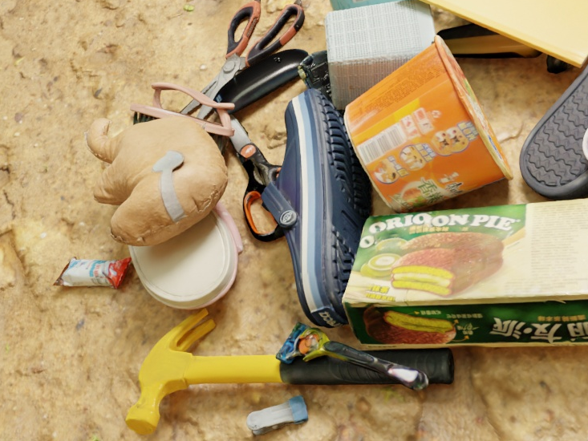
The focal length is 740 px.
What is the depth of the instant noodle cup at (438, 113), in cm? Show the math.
Opposite edges: (436, 35), (507, 178)
True span across the line of sight ≈ 15.2 cm
Apparent span = sqrt((507 - 436)^2 + (178 - 35)^2) = 160 px
Distance from the camera = focal length * true span / apparent span = 740 * 15.2 / 160 = 70.3 cm
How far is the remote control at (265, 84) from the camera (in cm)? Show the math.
Opposite edges: (220, 102), (305, 51)
True span across the line of sight ≈ 12.1 cm
Apparent span = sqrt((305 - 220)^2 + (102 - 51)^2) = 99 px
Distance from the camera = focal length * true span / apparent span = 740 * 12.1 / 99 = 90.4 cm
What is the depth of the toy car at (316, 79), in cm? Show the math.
Opposite edges: (325, 50), (331, 102)
True span across the line of sight ≈ 6.0 cm
Apparent span = sqrt((331 - 325)^2 + (102 - 50)^2) = 52 px
Distance from the camera = focal length * true span / apparent span = 740 * 6.0 / 52 = 85.4 cm
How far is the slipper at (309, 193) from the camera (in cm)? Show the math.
Opposite edges: (306, 90), (335, 326)
True span across the line of sight ≈ 23.6 cm
Apparent span = sqrt((335 - 306)^2 + (326 - 90)^2) = 238 px
Distance from the camera = focal length * true span / apparent span = 740 * 23.6 / 238 = 73.4 cm
